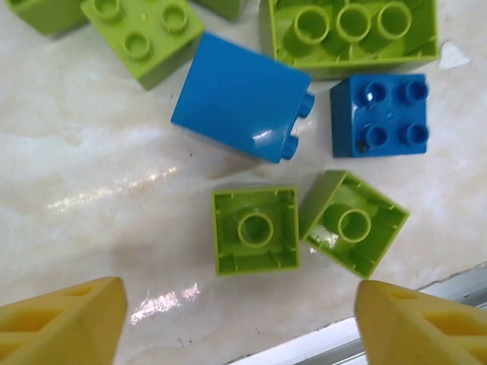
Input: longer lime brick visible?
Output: yes
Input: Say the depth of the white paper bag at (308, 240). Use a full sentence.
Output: I can't answer that: there isn't a white paper bag in the photo.
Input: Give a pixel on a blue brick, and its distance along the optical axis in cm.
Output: (240, 98), 9.8 centimeters
